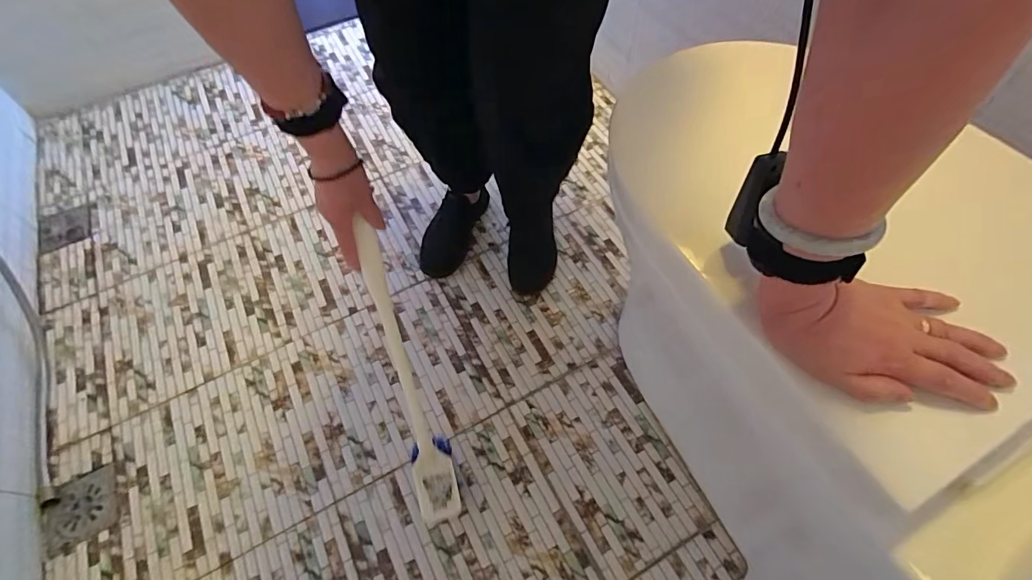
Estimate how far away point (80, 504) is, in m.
0.734
